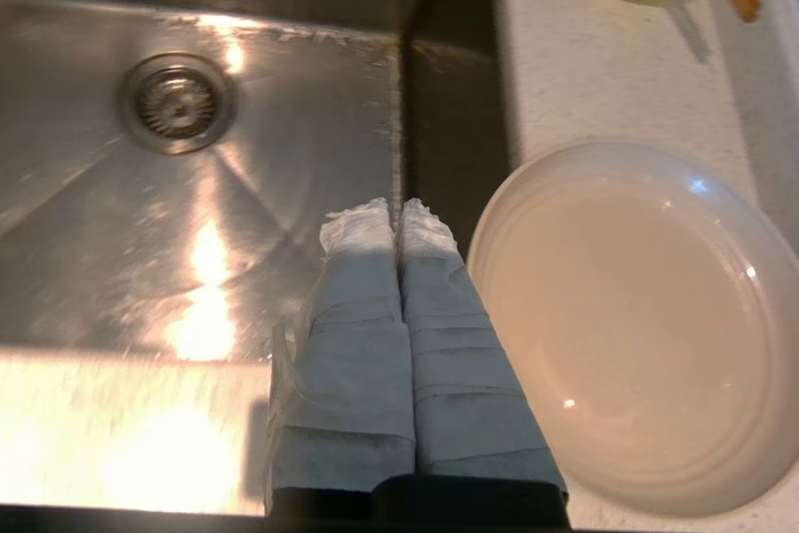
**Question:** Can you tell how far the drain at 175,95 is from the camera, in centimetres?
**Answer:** About 54.9 centimetres from the camera.

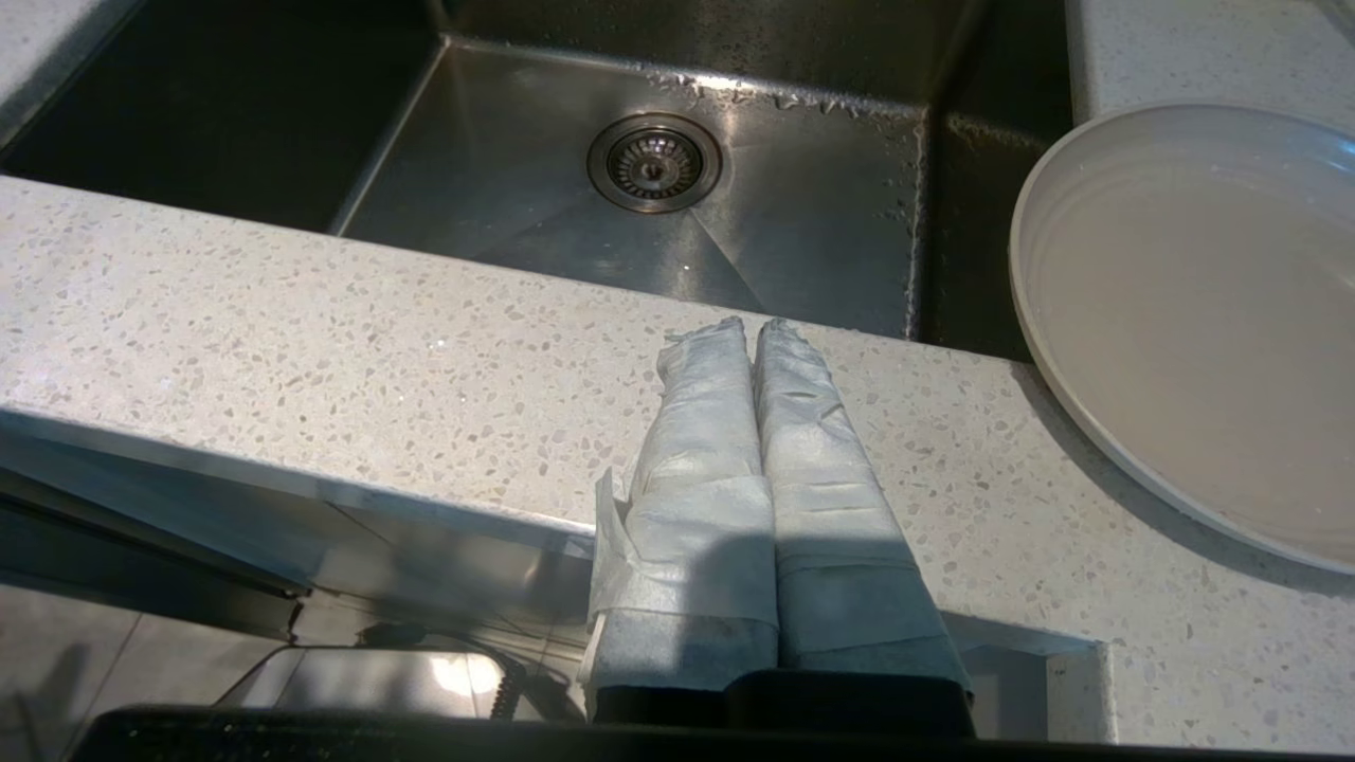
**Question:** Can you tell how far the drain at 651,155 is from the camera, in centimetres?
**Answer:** About 59.9 centimetres from the camera.

